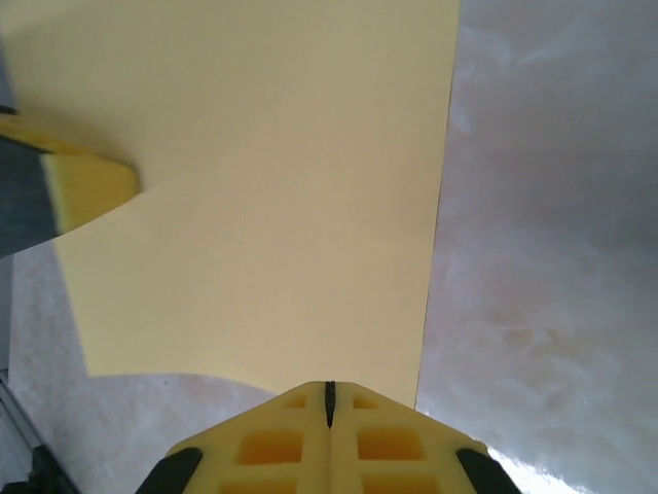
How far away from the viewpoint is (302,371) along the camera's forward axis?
210 mm

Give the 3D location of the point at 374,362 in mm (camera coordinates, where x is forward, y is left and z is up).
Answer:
(181, -20, -50)

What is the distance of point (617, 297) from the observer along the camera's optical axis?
0.406 feet

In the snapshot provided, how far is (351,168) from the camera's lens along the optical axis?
188 millimetres

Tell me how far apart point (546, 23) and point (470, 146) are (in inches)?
1.81

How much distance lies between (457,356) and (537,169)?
7.5 centimetres

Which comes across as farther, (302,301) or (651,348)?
(302,301)

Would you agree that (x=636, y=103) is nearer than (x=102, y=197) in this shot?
Yes

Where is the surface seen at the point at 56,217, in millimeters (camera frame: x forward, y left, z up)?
(171, 117, 14)

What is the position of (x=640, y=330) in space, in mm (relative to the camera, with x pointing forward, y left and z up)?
(120, -94, -24)

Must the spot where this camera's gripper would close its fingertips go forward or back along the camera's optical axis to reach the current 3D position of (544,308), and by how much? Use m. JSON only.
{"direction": "forward", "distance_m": 0.044}

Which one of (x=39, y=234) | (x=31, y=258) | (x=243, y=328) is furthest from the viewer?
(x=31, y=258)

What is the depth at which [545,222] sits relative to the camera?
0.136m

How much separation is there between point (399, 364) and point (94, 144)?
195mm

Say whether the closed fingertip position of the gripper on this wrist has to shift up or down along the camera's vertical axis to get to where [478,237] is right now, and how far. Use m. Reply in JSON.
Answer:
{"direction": "up", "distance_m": 0.041}

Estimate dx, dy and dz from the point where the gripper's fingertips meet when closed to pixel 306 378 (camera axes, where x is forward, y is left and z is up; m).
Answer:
(0.114, 0.012, -0.030)

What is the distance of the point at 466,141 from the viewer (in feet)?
0.504

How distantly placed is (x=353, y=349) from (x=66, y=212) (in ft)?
0.459

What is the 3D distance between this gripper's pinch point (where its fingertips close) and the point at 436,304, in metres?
0.082

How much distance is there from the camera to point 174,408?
0.292 m

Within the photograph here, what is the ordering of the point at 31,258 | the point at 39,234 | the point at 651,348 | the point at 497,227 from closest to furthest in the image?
the point at 651,348, the point at 497,227, the point at 39,234, the point at 31,258

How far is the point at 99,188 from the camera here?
0.183 m

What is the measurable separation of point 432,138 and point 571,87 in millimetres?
50

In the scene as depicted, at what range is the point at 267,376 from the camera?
227 mm

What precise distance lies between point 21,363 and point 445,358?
0.619 metres

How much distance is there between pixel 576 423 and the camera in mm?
131

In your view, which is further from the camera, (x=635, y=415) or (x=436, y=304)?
(x=436, y=304)
